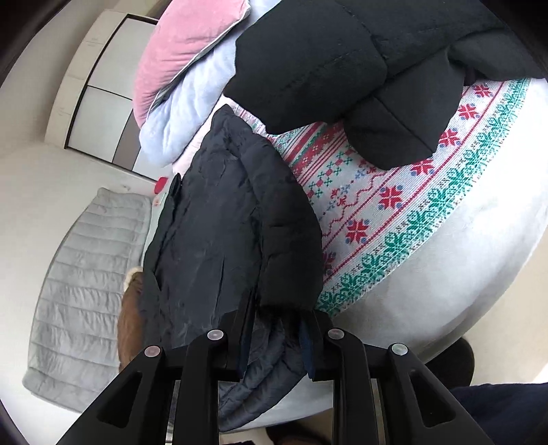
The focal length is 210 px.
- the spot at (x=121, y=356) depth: 57.2 cm.
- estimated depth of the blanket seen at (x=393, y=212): 10.8 cm.
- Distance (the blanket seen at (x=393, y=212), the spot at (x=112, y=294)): 126.9 cm.
